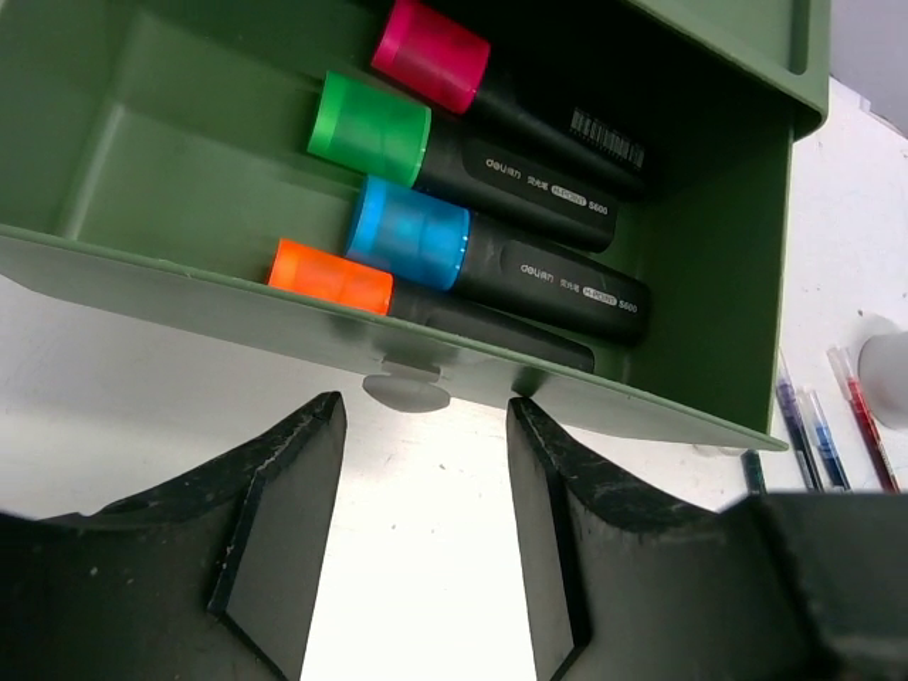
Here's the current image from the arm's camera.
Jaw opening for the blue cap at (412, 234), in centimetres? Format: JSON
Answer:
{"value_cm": 3.4}
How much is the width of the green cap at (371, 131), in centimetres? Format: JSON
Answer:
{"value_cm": 3.1}
